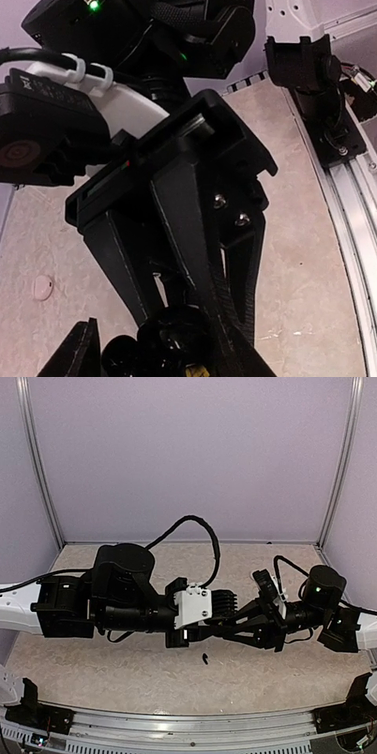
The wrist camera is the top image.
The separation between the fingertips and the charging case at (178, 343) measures 10 mm.
